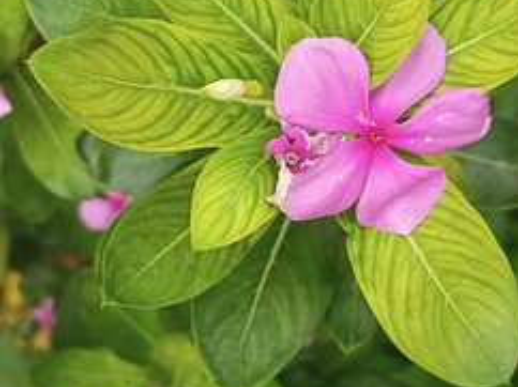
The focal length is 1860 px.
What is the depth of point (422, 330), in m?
0.440
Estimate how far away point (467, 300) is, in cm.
43.6
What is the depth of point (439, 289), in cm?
43.9
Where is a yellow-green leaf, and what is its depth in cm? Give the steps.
Pixel: (444, 293)
Edges: (354, 225), (506, 379)
Apparent span = √((506 - 354)² + (379 - 225)²) = 216 px
Actual span ≈ 5.1 cm
Depth = focal length × actual span / apparent span = 1860 × 5.1 / 216 = 43.9 cm
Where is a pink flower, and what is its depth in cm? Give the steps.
Pixel: (367, 133)
Edges: (268, 150), (489, 105)
Apparent span = √((489 - 268)² + (150 - 105)²) = 226 px
Actual span ≈ 5.0 cm
Depth = focal length × actual span / apparent span = 1860 × 5.0 / 226 = 41.2 cm
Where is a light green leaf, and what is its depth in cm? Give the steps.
Pixel: (144, 86)
Edges: (31, 60), (262, 112)
Apparent span = √((262 - 31)² + (112 - 60)²) = 237 px
Actual span ≈ 5.5 cm
Depth = focal length × actual span / apparent span = 1860 × 5.5 / 237 = 43.2 cm
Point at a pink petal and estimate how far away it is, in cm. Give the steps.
Pixel: (444, 122)
Edges: (388, 144), (489, 105)
Apparent span = √((489 - 388)² + (144 - 105)²) = 108 px
Actual span ≈ 2.4 cm
Depth = focal length × actual span / apparent span = 1860 × 2.4 / 108 = 41.3 cm
